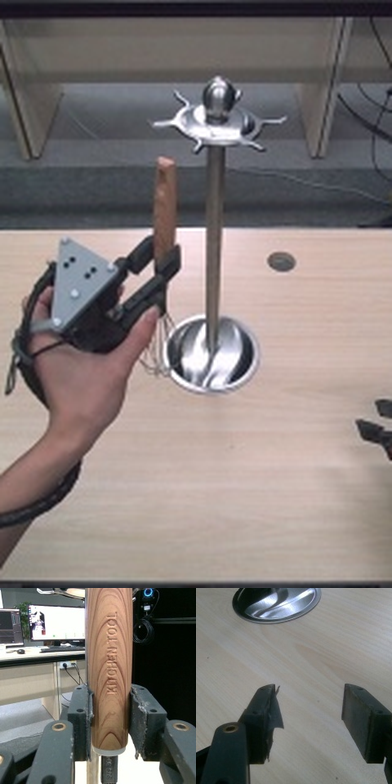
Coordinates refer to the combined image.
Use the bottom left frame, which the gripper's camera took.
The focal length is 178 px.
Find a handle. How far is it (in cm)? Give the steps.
Position in the image: (109, 666)
Edge pixels: (87, 670), (131, 670)
Size in the image = 131 - 87 = 44 px
Physical size ~ 2.5 cm
Distance from the camera = focal length * physical size / size in the image = 178 * 2.5 / 44 = 10.1 cm
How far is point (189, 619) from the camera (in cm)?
106.5
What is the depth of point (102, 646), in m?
0.094
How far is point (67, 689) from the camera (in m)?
1.836
